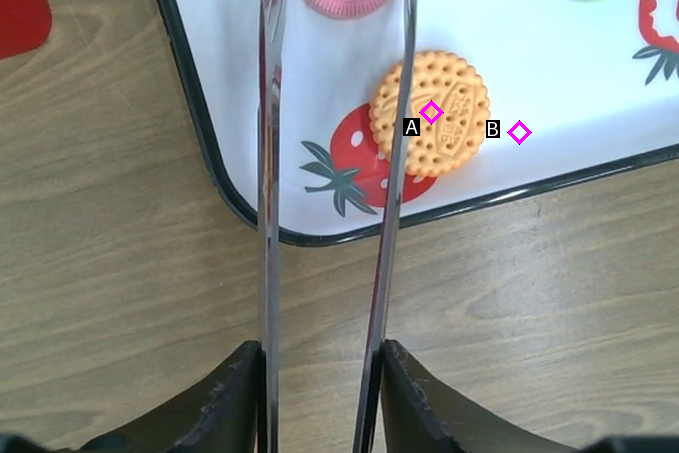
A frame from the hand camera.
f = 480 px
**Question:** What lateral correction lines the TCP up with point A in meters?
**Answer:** Right 0.044 m

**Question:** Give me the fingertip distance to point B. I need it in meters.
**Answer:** 0.131 m

